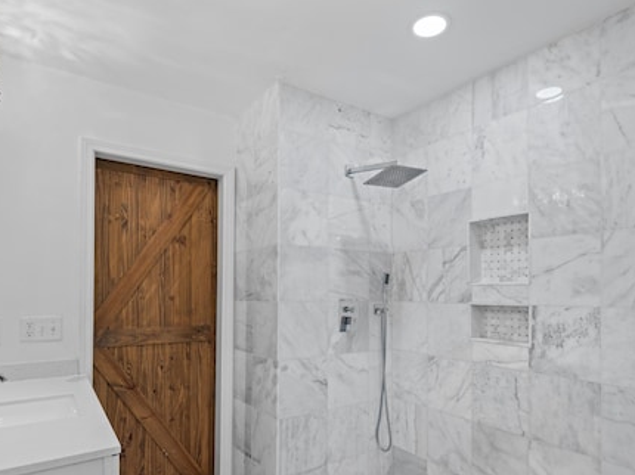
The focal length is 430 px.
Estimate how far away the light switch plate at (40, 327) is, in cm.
211.9
